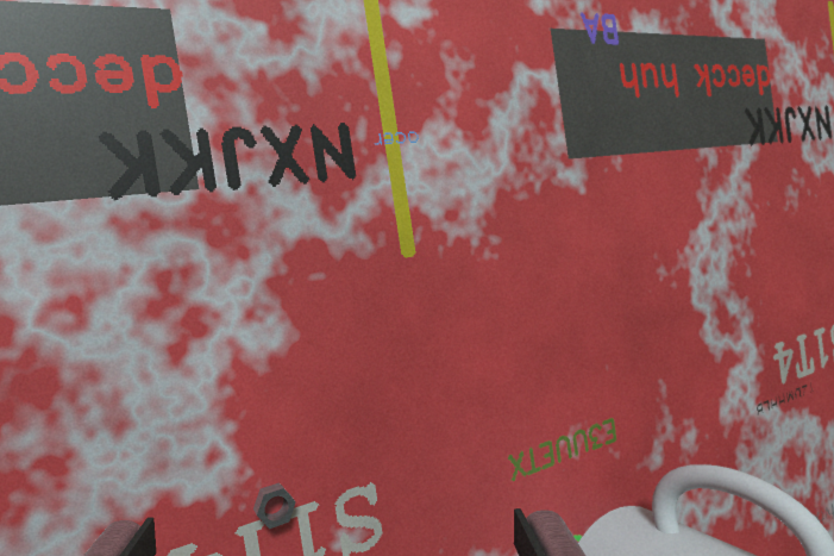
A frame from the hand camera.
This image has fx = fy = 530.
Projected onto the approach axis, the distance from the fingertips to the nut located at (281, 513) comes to 5.7 centimetres.
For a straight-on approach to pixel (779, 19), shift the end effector 27.7 centimetres right and 20.8 centimetres up.
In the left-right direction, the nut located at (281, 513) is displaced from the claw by 2.4 centimetres left.
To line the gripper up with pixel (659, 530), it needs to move 14.5 centimetres right.
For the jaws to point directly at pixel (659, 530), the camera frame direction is down.
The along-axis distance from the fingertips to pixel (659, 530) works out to 10.0 centimetres.
